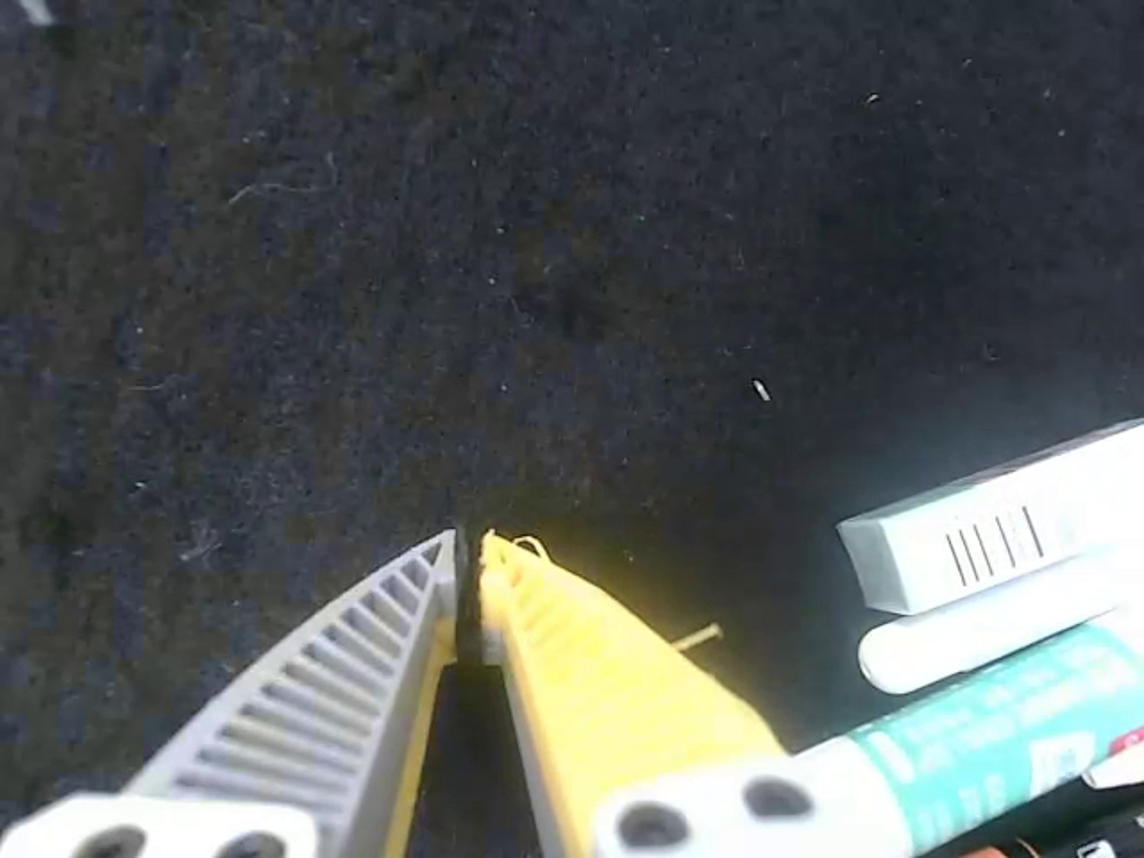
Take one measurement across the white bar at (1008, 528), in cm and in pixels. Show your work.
True size ≈ 1.9 cm
Endpoints: (988, 470), (1023, 572)
Size in the image = √((1023 − 988)² + (572 − 470)²) = 108 px
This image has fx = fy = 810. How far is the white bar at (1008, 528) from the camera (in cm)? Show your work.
Distance = focal length × true size ÷ size in the image = 810 × 1.9 ÷ 108 = 14.2 cm
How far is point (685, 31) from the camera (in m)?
0.17
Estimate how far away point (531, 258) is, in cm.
15.8
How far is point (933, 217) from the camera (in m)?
0.16
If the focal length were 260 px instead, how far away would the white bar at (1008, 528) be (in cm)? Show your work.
Distance = focal length × true size ÷ size in the image = 260 × 1.9 ÷ 108 = 4.6 cm
